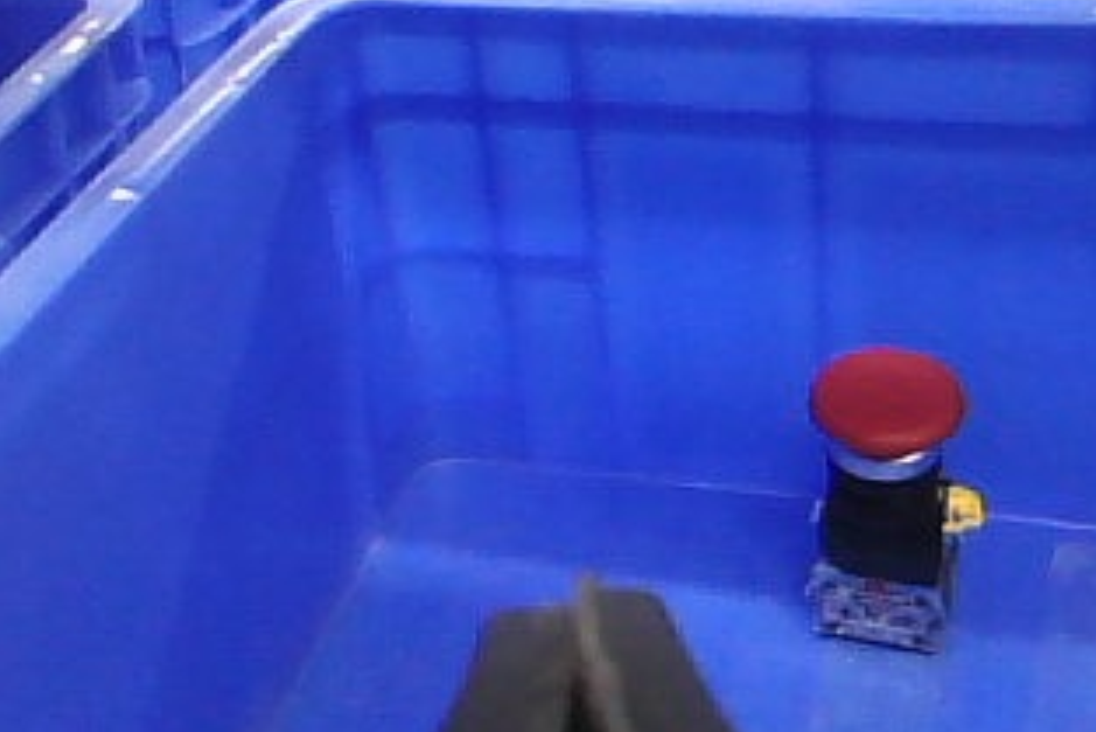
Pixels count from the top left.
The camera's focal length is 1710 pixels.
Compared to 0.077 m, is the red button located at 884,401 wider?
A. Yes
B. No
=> B
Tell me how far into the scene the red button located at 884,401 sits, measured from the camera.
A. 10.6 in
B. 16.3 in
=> B
